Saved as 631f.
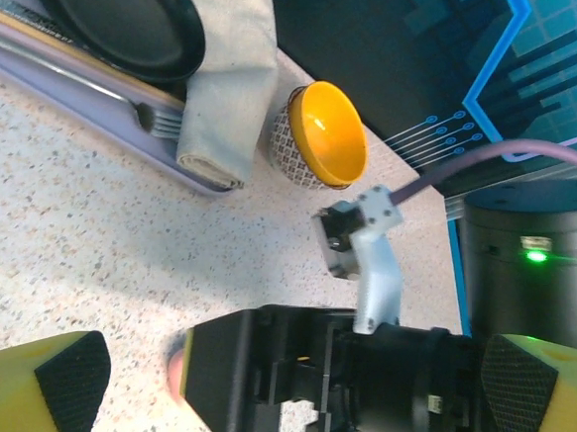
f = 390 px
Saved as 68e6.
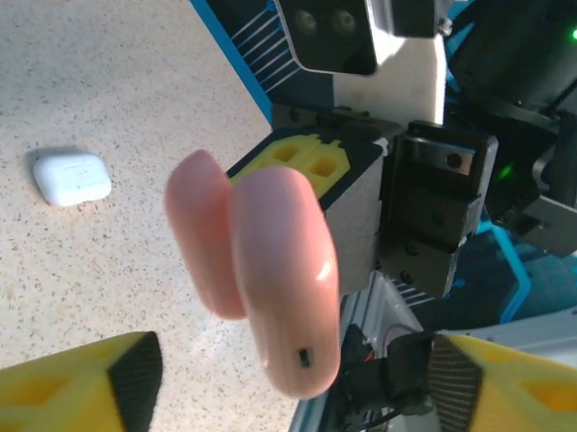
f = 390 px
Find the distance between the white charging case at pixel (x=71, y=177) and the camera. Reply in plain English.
By my estimate, the white charging case at pixel (x=71, y=177) is 31.7 centimetres from the camera.
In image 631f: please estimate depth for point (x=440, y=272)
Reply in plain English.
The depth of point (x=440, y=272) is 69.7 centimetres.
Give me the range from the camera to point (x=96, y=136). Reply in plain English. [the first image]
Along the camera's viewing axis, point (x=96, y=136) is 29.0 centimetres out.
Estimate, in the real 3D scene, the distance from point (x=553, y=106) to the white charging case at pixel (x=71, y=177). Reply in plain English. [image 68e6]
distance from point (x=553, y=106) to the white charging case at pixel (x=71, y=177) is roughly 33.6 centimetres
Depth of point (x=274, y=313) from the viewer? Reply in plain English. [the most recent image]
From the lens, point (x=274, y=313) is about 7.5 centimetres away.
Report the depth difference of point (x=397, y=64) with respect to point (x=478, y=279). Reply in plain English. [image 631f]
From the camera, point (x=397, y=64) is more distant than point (x=478, y=279) by 39.1 centimetres.
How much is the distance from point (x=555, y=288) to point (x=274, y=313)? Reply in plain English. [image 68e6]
In the real scene, point (x=555, y=288) and point (x=274, y=313) are separated by 81.7 centimetres, point to point.
